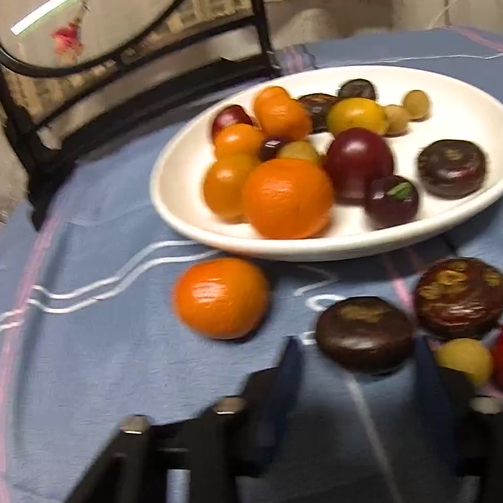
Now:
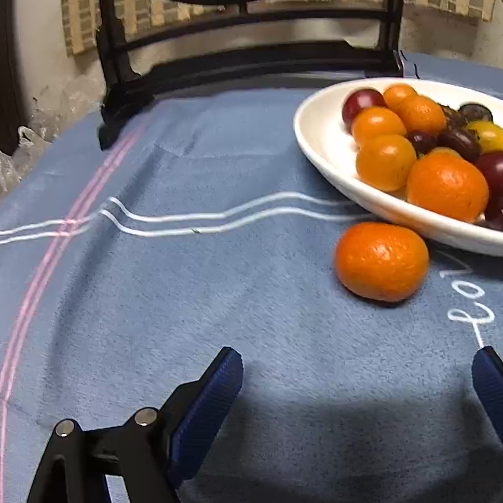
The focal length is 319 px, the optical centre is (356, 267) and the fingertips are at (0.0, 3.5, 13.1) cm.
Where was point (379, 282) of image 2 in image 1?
[207, 325]
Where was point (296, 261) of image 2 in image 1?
[161, 313]
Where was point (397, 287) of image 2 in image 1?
[225, 326]
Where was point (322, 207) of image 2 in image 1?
[188, 249]
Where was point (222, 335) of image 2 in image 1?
[120, 393]
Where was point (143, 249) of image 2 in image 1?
[64, 325]
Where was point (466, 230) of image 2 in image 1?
[291, 246]
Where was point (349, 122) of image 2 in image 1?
[215, 148]
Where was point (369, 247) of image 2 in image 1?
[190, 292]
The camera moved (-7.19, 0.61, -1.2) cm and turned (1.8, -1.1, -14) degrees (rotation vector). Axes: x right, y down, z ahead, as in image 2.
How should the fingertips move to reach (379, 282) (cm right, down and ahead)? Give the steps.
Same point in image 1: (207, 325)
Lens distortion: noticeable, but triangulation still works here
Without the rotation = (207, 325) rotated by (-1.8, 1.1, 14) degrees = (203, 298)
Shift in x = 203 - 379 = -176 px
Pixels from centre = 203 - 356 = -153 px
Depth = (focal length * move right - pixels from centre * move ahead) / shift = (319 * (-7.19) - (-153) * (-1.2)) / (-176) = (-2293.61 - 183.6) / (-176) = -2477.21 / (-176) = 14.1 cm
Right of the camera = (x - centre x) * depth / focal length = (379 - 356) * 14.1 / 319 = 1.0 cm
Down from the camera = (y - centre y) * depth / focal length = (282 - 267) * 14.1 / 319 = 0.7 cm
From the fingertips = (right, down, depth) - fingertips = (1.0, 0.7, 14.1) - (0.0, 3.5, 13.1) = (1.0, -2.8, 1.0) cm
Is that point where the fingertips would close? no
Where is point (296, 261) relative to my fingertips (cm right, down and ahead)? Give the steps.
Same point in image 1: (161, 313)
Lens distortion: too large to triangulate
Estimated depth ~ 16.1 cm
Right of the camera = (x - centre x) * depth / focal length = (296 - 356) * 16.1 / 319 = -3.0 cm
Down from the camera = (y - centre y) * depth / focal length = (261 - 267) * 16.1 / 319 = -0.3 cm
From the fingertips = (right, down, depth) - fingertips = (-3.0, -0.3, 16.1) - (0.0, 3.5, 13.1) = (-3.0, -3.8, 3.0) cm
Is that point where the fingertips would close? no
